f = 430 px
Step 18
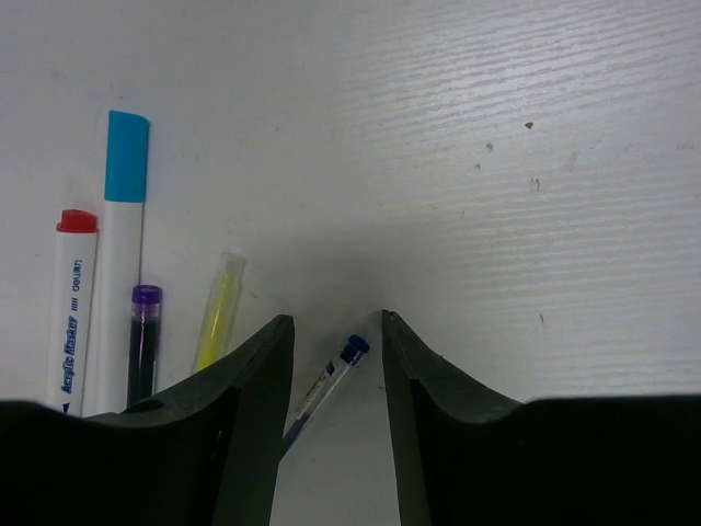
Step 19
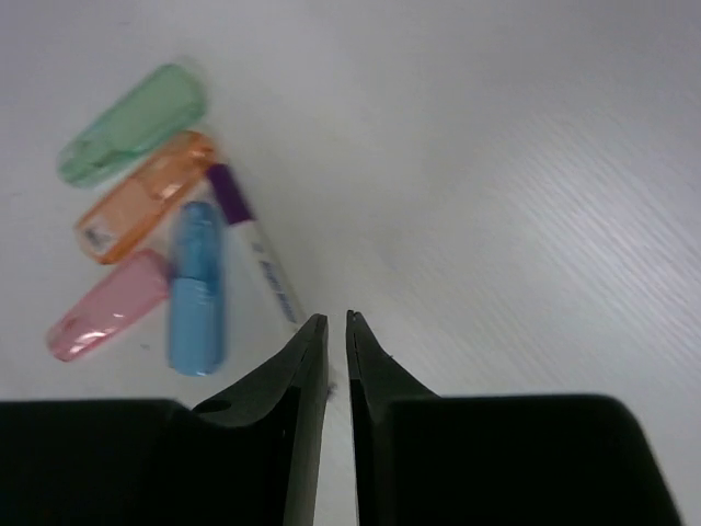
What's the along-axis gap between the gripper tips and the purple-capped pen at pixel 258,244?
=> 5.7 cm
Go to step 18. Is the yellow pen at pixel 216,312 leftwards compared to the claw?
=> yes
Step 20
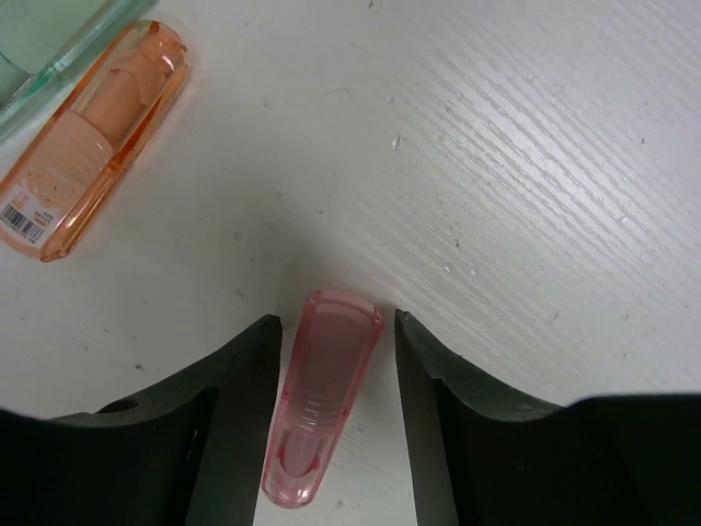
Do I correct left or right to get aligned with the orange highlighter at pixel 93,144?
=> left
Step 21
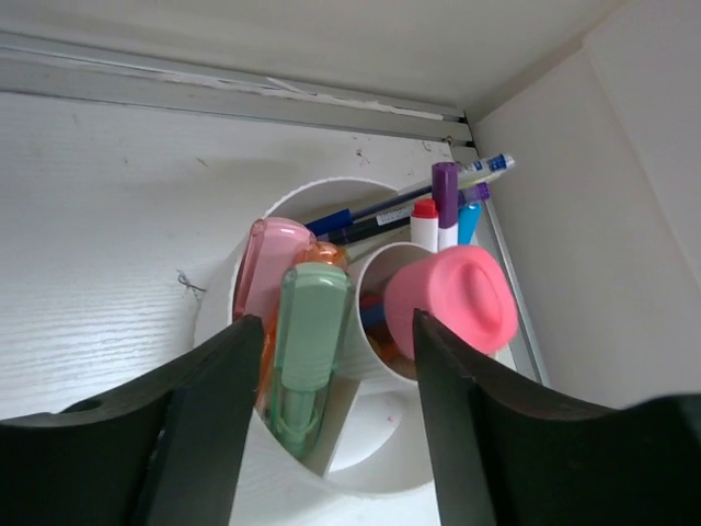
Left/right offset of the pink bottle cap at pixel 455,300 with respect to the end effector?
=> 4.1 cm right
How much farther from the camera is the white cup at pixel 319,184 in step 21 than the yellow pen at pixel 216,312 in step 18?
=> 4.9 cm
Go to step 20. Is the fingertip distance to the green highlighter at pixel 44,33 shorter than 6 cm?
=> no
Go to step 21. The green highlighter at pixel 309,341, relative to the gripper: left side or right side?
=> left
